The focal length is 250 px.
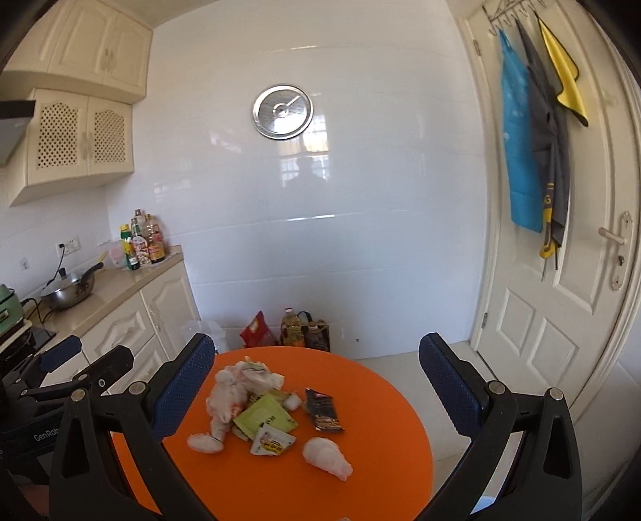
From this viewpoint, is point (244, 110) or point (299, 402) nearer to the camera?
point (299, 402)

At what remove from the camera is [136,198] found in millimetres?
1038

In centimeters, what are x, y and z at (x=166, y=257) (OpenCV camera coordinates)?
(-72.0, -3.7, 106.0)

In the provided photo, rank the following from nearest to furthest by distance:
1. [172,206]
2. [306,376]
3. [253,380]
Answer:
[253,380] < [306,376] < [172,206]

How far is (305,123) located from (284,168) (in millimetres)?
222

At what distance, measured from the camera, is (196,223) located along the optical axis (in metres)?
1.084

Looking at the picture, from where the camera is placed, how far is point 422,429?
0.277 m

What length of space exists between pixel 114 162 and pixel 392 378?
5.910 ft

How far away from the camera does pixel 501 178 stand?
85.6cm

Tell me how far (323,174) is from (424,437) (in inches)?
38.81

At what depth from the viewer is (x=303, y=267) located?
1.152m

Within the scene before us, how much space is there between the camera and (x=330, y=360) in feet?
1.521

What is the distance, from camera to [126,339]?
69.6 cm

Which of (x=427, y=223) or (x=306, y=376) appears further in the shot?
(x=427, y=223)

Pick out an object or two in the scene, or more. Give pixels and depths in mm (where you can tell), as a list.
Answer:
- floor (404,365): 1238 mm
- door (561,280)

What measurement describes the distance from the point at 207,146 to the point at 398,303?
3.958 ft

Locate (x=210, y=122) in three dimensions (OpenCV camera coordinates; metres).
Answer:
(-0.472, -0.656, 0.926)

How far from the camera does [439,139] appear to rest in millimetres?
934
